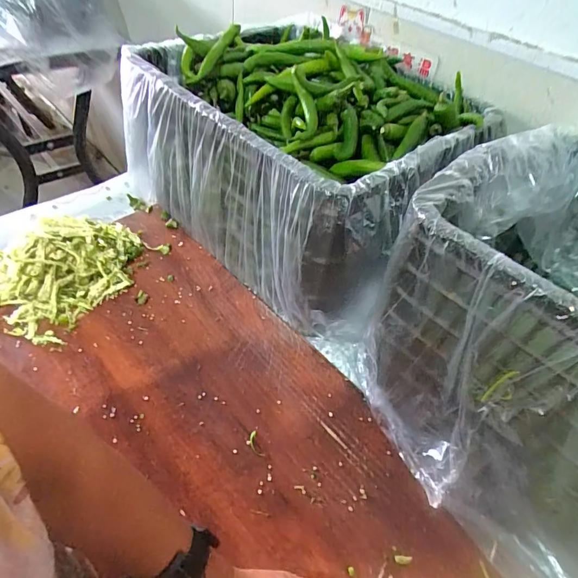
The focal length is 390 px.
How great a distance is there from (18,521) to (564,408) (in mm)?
405

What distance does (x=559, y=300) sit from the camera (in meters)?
0.301

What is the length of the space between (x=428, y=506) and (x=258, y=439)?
208mm

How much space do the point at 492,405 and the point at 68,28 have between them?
1289 millimetres

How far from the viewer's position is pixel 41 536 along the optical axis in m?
0.209

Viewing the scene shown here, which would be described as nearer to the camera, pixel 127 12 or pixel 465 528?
pixel 465 528

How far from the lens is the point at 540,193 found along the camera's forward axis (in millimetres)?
482

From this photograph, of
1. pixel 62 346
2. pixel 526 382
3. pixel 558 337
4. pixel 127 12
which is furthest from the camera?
pixel 127 12

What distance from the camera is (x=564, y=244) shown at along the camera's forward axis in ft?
1.844

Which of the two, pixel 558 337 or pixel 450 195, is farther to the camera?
pixel 450 195

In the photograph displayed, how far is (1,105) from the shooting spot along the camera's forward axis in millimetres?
1592

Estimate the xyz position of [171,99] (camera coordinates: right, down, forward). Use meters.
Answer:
(-0.154, -0.248, 0.518)

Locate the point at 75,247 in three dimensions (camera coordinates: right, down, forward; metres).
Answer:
(-0.321, -0.062, 0.595)

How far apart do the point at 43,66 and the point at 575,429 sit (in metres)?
1.356

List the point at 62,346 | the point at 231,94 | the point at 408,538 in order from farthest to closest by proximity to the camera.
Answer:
the point at 231,94
the point at 62,346
the point at 408,538

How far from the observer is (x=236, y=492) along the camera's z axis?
0.443 meters

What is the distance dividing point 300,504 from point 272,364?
178 millimetres

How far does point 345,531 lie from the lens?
1.404ft

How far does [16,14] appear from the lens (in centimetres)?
98.6

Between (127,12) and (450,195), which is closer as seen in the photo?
(450,195)

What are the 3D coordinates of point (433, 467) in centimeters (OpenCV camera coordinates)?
(16.3, 20.2, 44.8)

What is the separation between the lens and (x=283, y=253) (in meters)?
0.490

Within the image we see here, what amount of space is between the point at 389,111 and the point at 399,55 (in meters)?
0.197
